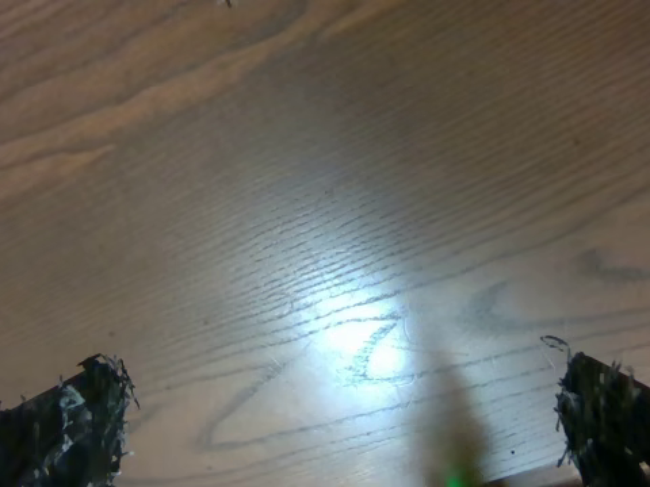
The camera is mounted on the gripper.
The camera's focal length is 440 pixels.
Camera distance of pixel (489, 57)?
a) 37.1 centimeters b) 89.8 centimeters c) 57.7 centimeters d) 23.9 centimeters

d

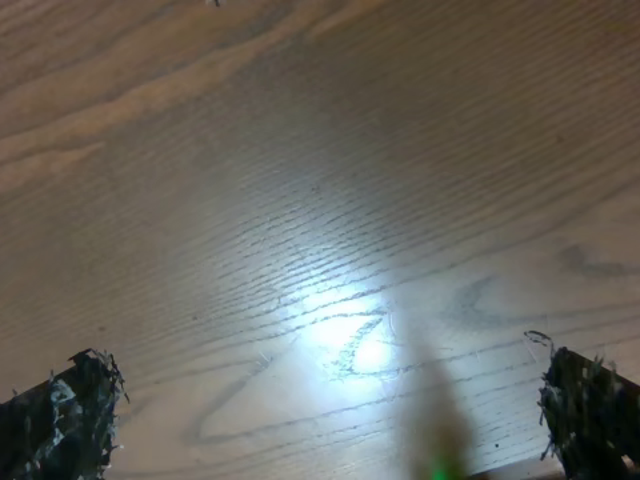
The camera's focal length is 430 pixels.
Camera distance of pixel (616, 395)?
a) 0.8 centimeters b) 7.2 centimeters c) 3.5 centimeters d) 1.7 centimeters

b

